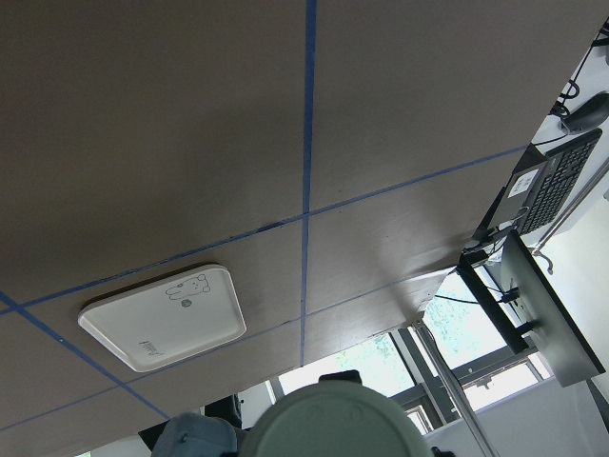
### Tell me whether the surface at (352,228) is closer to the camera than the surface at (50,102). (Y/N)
N

